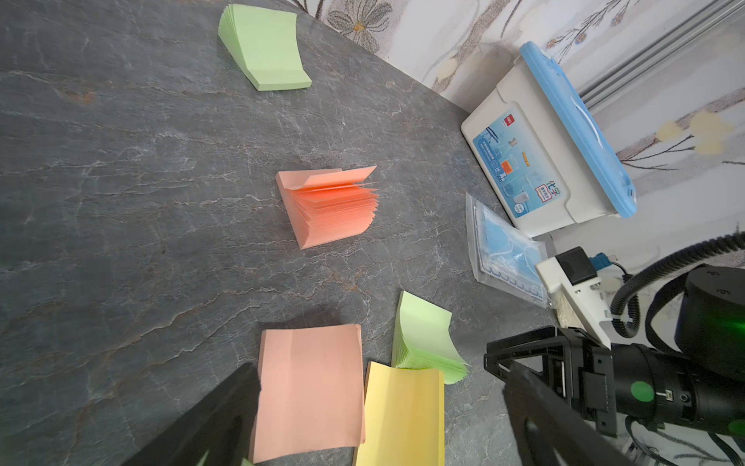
Operator: In this wrist-cam shot, is the green page @ <254, 31> right of the fingers?
Robot: no
Operator: wrist cam says up or down from the gripper's centerline for the green page @ <254, 31>?
Robot: up
Operator: Measured only along the gripper's pointing direction, how far away from the fingertips is the green page @ <254, 31>? A rough figure will do. Write numbers in words.
Robot: twenty-eight centimetres
